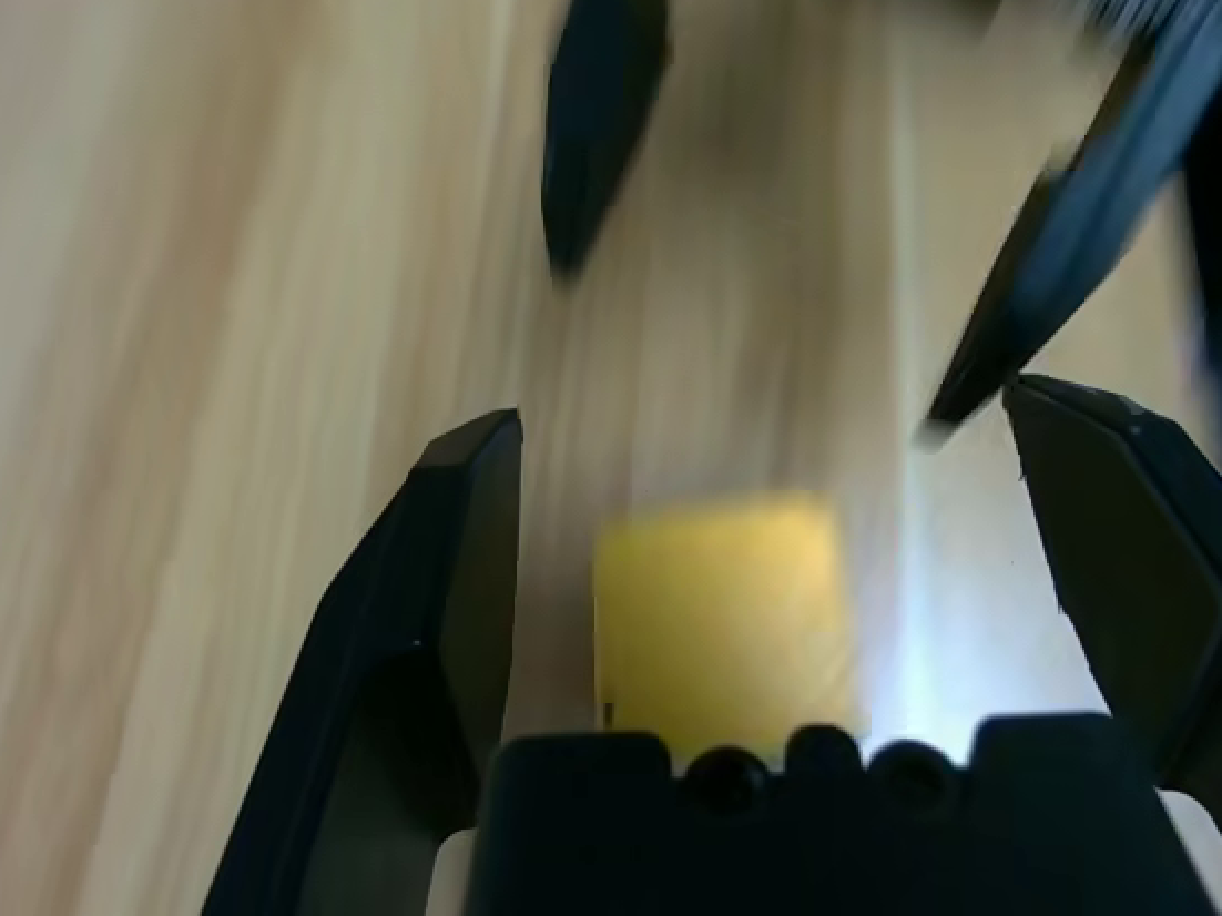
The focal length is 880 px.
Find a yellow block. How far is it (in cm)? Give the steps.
Location: (721, 619)
Opposite edges: (595, 634), (850, 625)
Apparent size = √((850 - 595)² + (634 - 625)²) = 255 px
True size ≈ 5.0 cm
Depth = focal length · true size / apparent size = 880 · 5.0 / 255 = 17.3 cm
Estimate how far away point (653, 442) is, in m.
0.26
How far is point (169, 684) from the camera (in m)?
0.25
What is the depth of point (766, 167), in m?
0.29
